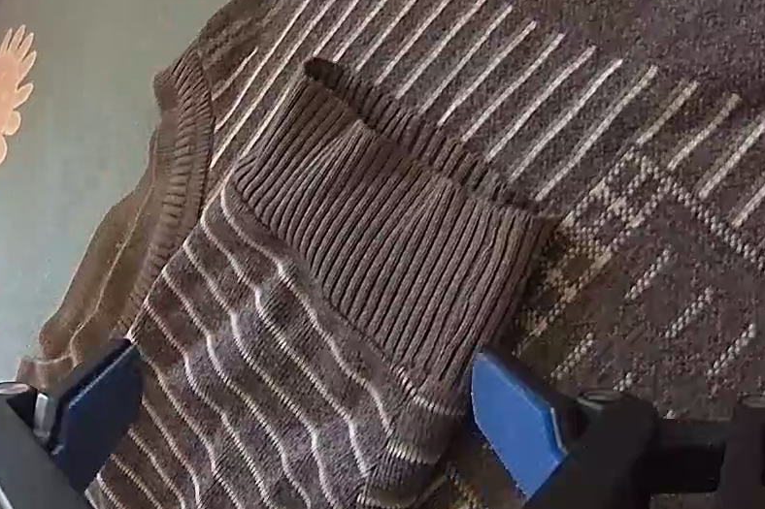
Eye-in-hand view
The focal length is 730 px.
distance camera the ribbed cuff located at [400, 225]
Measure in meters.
Approx. 0.197 m
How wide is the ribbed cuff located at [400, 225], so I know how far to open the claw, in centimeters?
Approx. 5.6 cm
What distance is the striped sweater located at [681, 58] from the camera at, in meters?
Approx. 0.155 m
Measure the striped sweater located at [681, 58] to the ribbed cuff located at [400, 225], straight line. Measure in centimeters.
Approx. 8.7 cm
